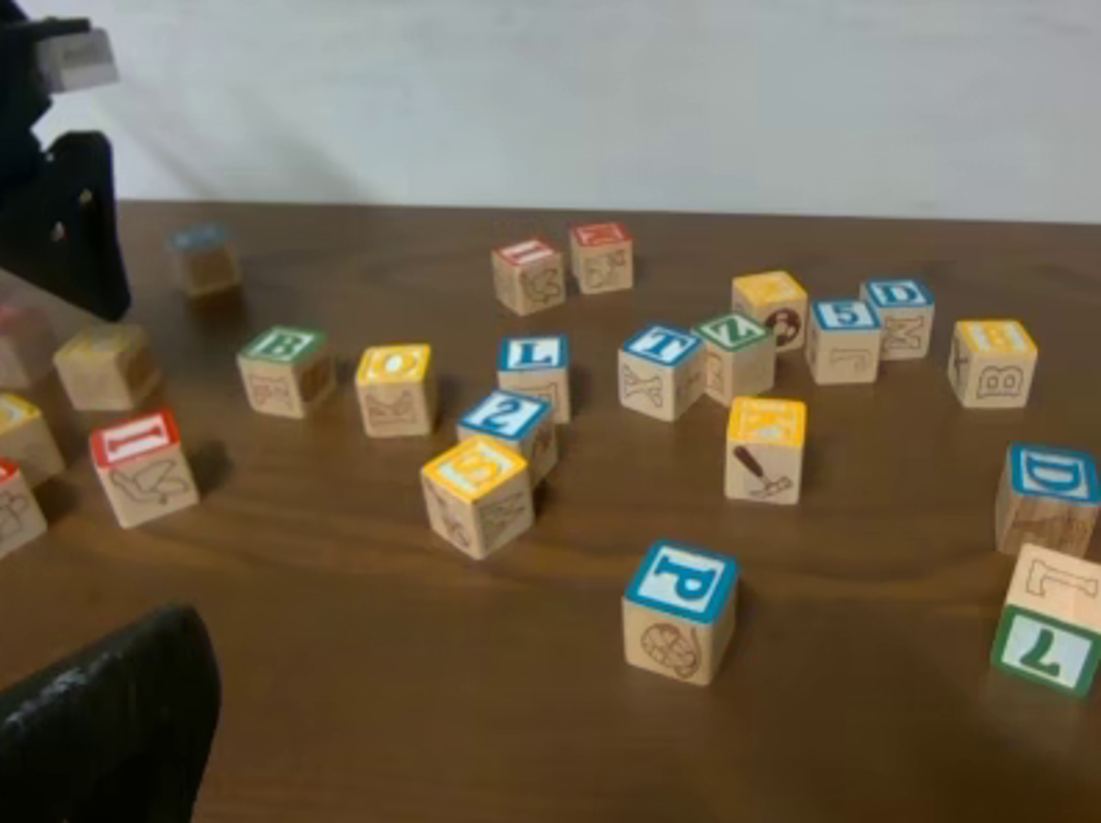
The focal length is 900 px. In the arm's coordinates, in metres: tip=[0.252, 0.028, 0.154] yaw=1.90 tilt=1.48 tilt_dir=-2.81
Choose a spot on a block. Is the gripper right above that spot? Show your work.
Block: pixel (678, 608)
Going straight down, the gripper lands: below the picture
Error right in the picture ≈ 0.000 m
Error up in the picture ≈ 0.139 m
Picture right, in the arm's axes = (cos(yaw), sin(yaw)) = (cos(1.90), sin(1.90)) = (-0.323, 0.946)
Picture up, in the arm's axes = (-sin(yaw), cos(yaw)) = (-0.946, -0.323)
Move = error right * picture right + error up * picture up = 0.000 * (-0.323, 0.946) + 0.139 * (-0.946, -0.323) = (-0.131, -0.045) m
Target = tip + move = (0.252, 0.028) + (-0.131, -0.045) = (0.121, -0.017) m
Length of the move = sqrt((-0.131)^2 + (-0.045)^2) = 0.139 m
Lined up (within 0.02 m)? 0.139 >= 0.02, so no
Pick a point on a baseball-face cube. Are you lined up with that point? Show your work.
Baseball-face cube: pixel (475, 478)
Going straight down, the gripper lands: below the picture
Error right in the picture ≈ -0.074 m
Error up in the picture ≈ 0.202 m
Picture right, in the arm's axes = (cos(yaw), sin(yaw)) = (cos(1.90), sin(1.90)) = (-0.323, 0.946)
Picture up, in the arm's axes = (-sin(yaw), cos(yaw)) = (-0.946, -0.323)
Move = error right * picture right + error up * picture up = -0.074 * (-0.323, 0.946) + 0.202 * (-0.946, -0.323) = (-0.167, -0.135) m
Target = tip + move = (0.252, 0.028) + (-0.167, -0.135) = (0.085, -0.107) m
Length of the move = sqrt((-0.167)^2 + (-0.135)^2) = 0.215 m
Lined up (within 0.02 m)? 0.215 >= 0.02, so no
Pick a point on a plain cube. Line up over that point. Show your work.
Plain cube: pixel (134, 447)
Going straight down, the gripper lands: below the picture
Error right in the picture ≈ -0.211 m
Error up in the picture ≈ 0.220 m
Picture right, in the arm's axes = (cos(yaw), sin(yaw)) = (cos(1.90), sin(1.90)) = (-0.323, 0.946)
Picture up, in the arm's axes = (-sin(yaw), cos(yaw)) = (-0.946, -0.323)
Move = error right * picture right + error up * picture up = -0.211 * (-0.323, 0.946) + 0.220 * (-0.946, -0.323) = (-0.140, -0.271) m
Target = tip + move = (0.252, 0.028) + (-0.140, -0.271) = (0.112, -0.243) m
Length of the move = sqrt((-0.140)^2 + (-0.271)^2) = 0.305 m
Lined up already (within 0.02 m)? 0.305 >= 0.02, so no
